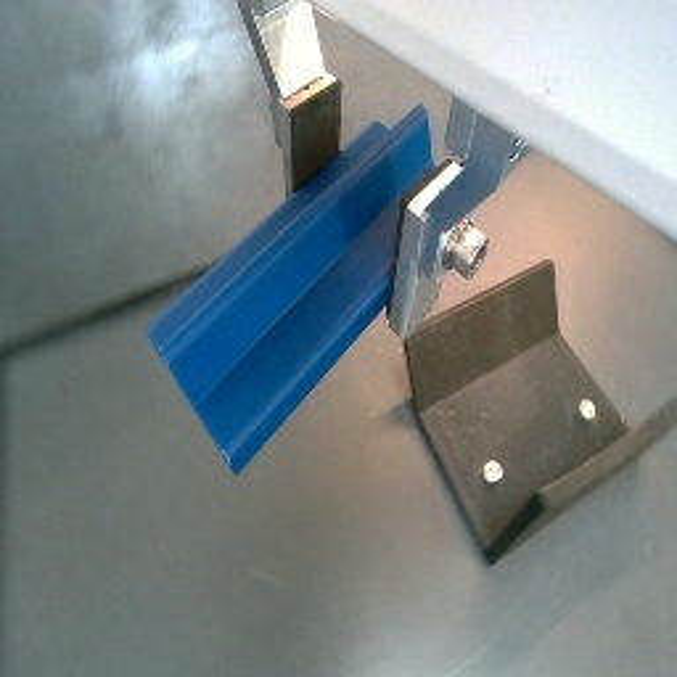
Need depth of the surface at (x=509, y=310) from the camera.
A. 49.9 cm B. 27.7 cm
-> B.
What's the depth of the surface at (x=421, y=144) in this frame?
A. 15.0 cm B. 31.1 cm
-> A.
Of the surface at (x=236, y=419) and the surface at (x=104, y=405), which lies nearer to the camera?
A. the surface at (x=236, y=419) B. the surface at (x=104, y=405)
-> A.
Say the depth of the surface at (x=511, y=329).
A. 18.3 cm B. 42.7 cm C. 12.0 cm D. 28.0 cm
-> D.
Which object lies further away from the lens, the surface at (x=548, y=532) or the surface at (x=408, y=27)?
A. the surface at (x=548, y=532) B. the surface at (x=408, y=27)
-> A.
